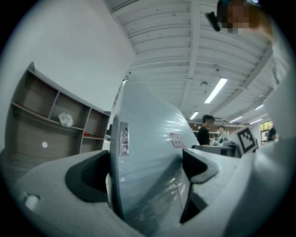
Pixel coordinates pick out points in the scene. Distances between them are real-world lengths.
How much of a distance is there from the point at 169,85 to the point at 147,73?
880 mm

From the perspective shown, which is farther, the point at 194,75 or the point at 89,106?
the point at 194,75

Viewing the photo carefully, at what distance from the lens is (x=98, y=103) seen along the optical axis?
0.724 m

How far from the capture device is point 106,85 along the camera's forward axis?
0.806 m

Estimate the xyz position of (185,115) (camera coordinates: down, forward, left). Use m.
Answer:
(-0.069, 4.348, -2.537)

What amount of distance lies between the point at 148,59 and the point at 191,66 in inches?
42.11

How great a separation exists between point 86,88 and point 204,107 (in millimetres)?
4321

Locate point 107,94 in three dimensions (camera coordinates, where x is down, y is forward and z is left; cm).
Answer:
(-29.6, 84.5, 54.5)

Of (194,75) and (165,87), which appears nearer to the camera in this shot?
(194,75)

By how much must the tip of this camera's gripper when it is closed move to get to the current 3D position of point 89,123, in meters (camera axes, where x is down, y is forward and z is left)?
(0.017, 0.524, 0.655)

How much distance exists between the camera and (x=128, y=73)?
200.4 cm

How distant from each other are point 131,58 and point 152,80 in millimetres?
1070

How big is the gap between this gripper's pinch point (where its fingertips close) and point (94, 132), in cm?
87.5

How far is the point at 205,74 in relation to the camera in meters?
1.427

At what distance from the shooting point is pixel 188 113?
4147mm

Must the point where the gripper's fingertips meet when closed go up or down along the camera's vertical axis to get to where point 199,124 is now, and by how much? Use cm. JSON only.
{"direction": "down", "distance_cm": 46.2}

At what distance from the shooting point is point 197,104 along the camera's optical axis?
2952mm

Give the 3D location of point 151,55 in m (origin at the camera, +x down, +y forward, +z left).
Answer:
(-1.472, 1.359, -0.087)

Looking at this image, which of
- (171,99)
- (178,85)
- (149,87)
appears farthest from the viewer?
(171,99)

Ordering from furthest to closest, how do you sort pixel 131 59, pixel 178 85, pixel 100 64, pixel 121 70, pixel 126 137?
1. pixel 178 85
2. pixel 131 59
3. pixel 121 70
4. pixel 100 64
5. pixel 126 137

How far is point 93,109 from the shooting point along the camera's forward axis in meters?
0.593

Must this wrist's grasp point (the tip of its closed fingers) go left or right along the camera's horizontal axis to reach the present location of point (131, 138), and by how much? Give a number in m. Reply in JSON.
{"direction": "left", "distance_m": 0.024}

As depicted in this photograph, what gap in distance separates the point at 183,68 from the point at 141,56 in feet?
3.739

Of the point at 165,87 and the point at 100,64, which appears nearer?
the point at 100,64

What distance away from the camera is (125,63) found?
1.084m

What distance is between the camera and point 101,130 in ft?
2.424

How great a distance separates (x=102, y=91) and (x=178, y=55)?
5.668 ft
